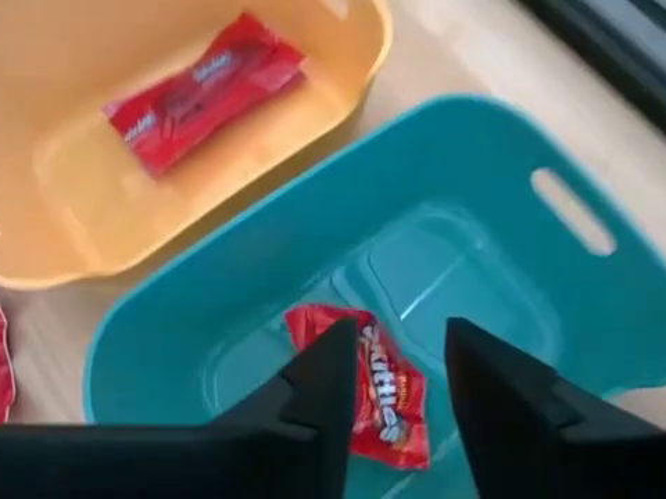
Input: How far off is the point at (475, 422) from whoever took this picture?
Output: 8.3 centimeters.
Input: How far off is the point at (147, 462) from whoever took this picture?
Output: 3.6 centimeters.
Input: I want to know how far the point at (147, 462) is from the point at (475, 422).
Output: 6.5 centimeters.
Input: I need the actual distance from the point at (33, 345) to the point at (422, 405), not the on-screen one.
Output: 20.8 centimeters.
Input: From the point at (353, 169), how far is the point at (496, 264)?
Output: 10.3 centimeters.
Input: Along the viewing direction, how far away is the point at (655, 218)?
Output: 25.2 centimeters.
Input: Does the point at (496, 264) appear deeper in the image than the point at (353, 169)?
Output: Yes.
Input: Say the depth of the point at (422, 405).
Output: 21.8 centimeters.
